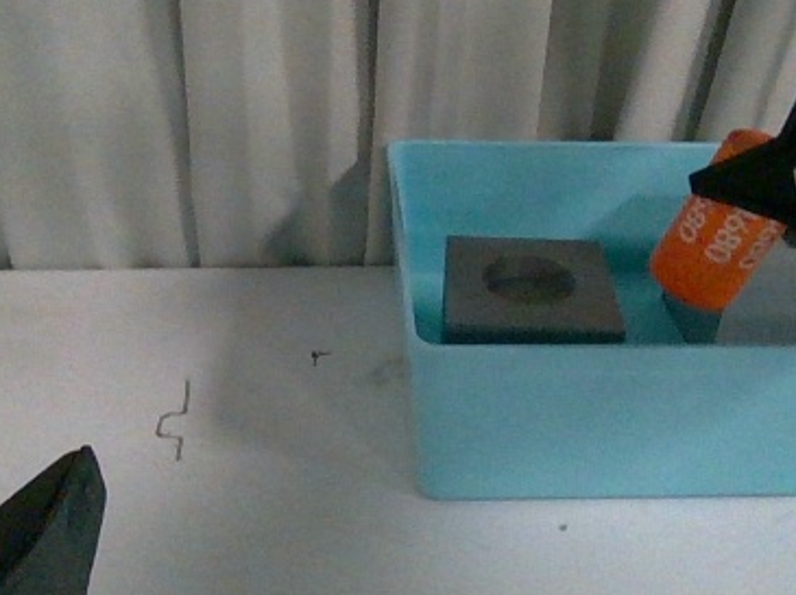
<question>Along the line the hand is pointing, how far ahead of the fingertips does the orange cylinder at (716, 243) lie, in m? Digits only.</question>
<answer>0.289</answer>
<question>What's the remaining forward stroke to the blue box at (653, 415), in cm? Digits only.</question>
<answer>24.2</answer>
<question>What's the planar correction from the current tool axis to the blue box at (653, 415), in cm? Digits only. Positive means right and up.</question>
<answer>[12.9, -19.1]</answer>
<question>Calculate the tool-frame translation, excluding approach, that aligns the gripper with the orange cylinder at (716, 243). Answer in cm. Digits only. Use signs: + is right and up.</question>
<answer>[16.2, -12.4]</answer>
